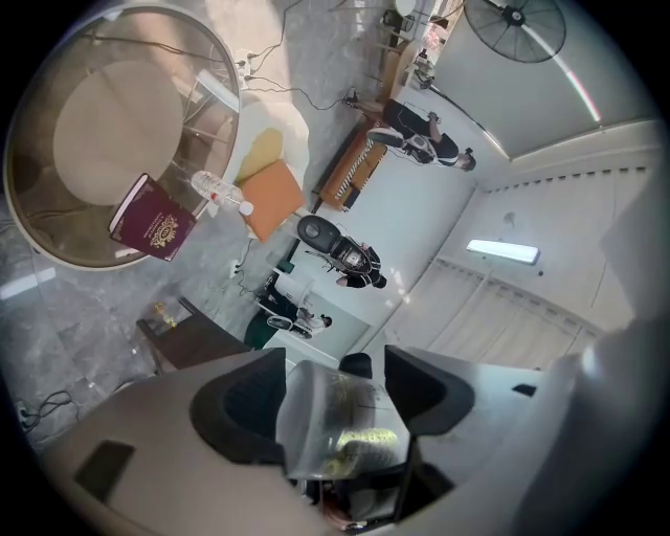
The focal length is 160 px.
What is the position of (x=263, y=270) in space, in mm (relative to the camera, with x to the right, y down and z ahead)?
(-1247, 18, 2507)

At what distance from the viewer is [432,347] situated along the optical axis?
2.133 m

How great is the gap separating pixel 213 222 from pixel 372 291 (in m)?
3.181

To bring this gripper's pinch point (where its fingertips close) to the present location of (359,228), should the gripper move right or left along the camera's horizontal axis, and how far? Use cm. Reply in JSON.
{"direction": "right", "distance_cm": 44.8}

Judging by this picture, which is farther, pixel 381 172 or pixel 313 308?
pixel 313 308

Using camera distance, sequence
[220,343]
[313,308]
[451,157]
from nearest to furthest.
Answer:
[220,343]
[451,157]
[313,308]

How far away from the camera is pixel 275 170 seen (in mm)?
960

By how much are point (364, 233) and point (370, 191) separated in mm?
897

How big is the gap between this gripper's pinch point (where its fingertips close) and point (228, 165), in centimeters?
65.6

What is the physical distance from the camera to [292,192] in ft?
3.636

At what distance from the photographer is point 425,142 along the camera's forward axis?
51.63 inches

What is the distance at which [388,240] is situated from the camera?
10.433 ft

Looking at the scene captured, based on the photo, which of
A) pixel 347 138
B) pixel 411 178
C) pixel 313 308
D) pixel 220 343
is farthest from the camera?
pixel 313 308

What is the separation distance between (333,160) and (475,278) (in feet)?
10.215

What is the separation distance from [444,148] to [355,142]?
1497mm

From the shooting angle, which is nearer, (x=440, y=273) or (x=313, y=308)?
(x=440, y=273)

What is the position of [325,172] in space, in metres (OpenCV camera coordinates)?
(-0.214, -1.683, 2.462)

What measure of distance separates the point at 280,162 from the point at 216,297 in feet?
5.135

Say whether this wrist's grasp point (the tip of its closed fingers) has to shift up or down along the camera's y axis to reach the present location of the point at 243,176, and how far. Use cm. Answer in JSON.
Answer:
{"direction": "up", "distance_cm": 60.4}

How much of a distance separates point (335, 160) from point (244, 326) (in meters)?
3.721

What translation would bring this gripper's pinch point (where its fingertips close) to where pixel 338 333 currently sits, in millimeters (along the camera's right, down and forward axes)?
(22, 1569, 3720)

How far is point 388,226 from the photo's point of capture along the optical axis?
3.119 m

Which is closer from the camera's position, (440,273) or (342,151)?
(342,151)

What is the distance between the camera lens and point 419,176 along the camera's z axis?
2829 mm

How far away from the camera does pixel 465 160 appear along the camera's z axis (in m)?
1.324

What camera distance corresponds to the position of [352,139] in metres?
2.508

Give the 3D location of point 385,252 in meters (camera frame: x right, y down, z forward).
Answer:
(1.021, -0.355, 3.241)
